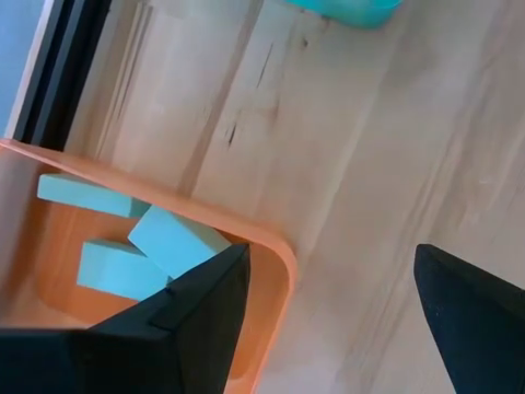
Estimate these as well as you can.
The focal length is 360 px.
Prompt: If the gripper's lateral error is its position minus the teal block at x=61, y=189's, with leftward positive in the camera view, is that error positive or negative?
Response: Negative

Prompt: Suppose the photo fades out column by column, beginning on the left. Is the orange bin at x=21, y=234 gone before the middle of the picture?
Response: Yes

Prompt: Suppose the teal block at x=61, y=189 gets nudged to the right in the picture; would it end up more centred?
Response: Yes

